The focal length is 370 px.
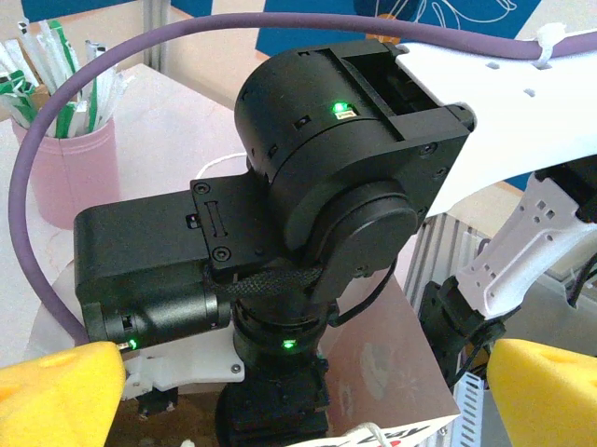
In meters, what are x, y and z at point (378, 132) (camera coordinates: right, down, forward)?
(0.026, -0.030, 0.120)

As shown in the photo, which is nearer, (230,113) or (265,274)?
(265,274)

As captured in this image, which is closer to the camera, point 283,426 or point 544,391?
point 544,391

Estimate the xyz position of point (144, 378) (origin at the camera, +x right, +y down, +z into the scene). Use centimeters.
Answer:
(-9.1, 9.2, 21.5)

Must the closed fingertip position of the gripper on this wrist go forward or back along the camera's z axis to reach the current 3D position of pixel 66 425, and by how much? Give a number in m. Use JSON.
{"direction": "back", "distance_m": 0.020}

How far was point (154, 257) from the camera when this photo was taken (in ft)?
0.462

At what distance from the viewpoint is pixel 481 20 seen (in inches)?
22.24

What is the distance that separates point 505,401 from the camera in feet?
0.286

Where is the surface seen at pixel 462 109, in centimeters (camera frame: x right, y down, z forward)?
(6.0, -4.2, 13.4)

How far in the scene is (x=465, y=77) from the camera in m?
0.144

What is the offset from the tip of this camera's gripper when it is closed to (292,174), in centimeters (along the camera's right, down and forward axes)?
(-0.4, -5.1, 2.9)

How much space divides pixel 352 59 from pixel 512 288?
350 millimetres

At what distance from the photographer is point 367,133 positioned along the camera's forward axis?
0.391 ft

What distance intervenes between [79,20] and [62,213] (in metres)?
0.393

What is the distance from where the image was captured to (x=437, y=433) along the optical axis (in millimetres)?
462

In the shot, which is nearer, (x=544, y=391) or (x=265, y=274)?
(x=544, y=391)

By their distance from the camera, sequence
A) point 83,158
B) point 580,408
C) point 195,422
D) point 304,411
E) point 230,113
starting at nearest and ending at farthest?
point 580,408 < point 304,411 < point 195,422 < point 83,158 < point 230,113

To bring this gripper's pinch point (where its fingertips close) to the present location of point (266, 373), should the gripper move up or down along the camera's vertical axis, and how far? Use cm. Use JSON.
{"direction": "down", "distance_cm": 6.0}

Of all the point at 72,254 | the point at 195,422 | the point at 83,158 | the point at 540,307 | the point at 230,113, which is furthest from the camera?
the point at 230,113

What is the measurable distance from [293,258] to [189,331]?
0.061 m

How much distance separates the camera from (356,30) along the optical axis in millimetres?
167

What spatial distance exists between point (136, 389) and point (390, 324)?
0.172 m

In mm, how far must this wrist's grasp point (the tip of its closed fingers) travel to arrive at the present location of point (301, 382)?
157

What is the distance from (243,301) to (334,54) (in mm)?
128

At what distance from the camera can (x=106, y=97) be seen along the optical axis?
41.9 centimetres

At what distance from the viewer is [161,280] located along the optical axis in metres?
0.147

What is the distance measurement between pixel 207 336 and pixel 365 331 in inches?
4.99
